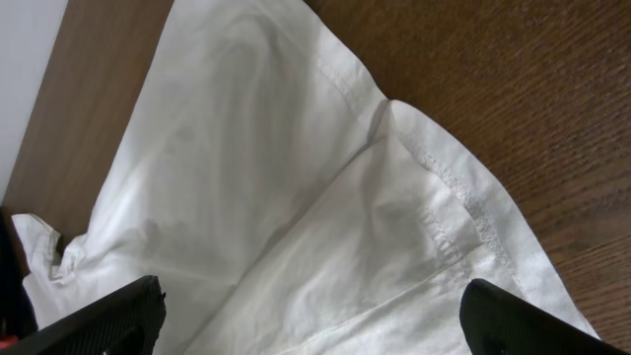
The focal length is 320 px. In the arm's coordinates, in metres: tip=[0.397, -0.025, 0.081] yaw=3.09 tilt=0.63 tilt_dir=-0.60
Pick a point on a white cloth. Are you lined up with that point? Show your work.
White cloth: at (314, 217)
Going straight down, the gripper lands at: (402, 226)
Error right in the image ≈ -0.055 m
Error up in the image ≈ -0.002 m
Image right, in the arm's axes = (cos(yaw), sin(yaw)) = (cos(3.09), sin(3.09)) = (-0.999, 0.052)
Image up, in the arm's axes = (-sin(yaw), cos(yaw)) = (-0.052, -0.999)
Move = error right · image right + error up · image up = -0.055 · (-0.999, 0.052) + (-0.002) · (-0.052, -0.999) = (0.055, -0.001) m
Goal = tip + move = (0.397, -0.025) + (0.055, -0.001) = (0.452, -0.026) m
Distance to move = √(0.055² + (-0.001)²) = 0.055 m
Lined up (within 0.02 m)? 0.055 ≥ 0.02, so no
